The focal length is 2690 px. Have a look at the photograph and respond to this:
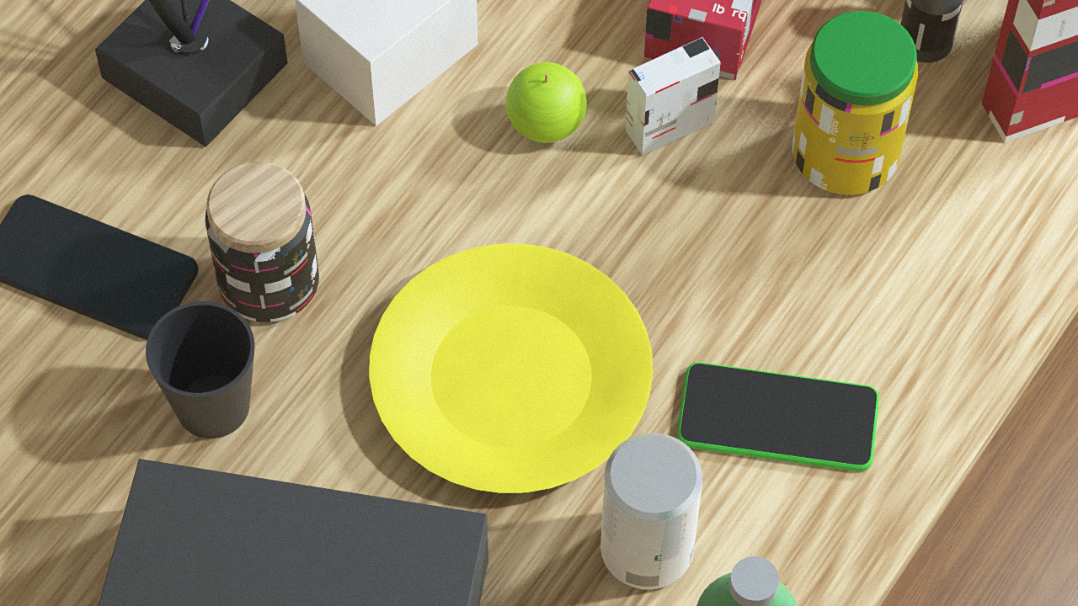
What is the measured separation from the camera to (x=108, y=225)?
2039 mm

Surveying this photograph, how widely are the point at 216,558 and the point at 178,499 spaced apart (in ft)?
0.174

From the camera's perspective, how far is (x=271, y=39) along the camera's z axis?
6.827ft

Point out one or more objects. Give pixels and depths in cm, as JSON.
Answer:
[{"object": "cup", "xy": [204, 364], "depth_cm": 196.8}, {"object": "can", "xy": [650, 510], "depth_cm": 179.5}]

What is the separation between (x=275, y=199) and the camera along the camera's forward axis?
6.314 feet

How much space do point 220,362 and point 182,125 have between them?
8.54 inches

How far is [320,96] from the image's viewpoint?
2106mm

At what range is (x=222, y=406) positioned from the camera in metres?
1.903

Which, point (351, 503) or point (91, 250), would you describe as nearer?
point (351, 503)

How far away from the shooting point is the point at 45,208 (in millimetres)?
2045

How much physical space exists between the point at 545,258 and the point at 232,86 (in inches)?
10.95

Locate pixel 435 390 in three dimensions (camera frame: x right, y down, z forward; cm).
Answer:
(-7.6, 6.4, 197.3)

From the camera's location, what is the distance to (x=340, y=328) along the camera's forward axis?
2.003 meters

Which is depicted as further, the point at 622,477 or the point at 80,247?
the point at 80,247

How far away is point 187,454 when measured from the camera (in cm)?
195.1

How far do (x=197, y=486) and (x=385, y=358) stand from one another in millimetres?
191

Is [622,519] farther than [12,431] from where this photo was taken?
No

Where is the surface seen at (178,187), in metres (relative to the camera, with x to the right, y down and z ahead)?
(-0.277, -0.089, 2.065)
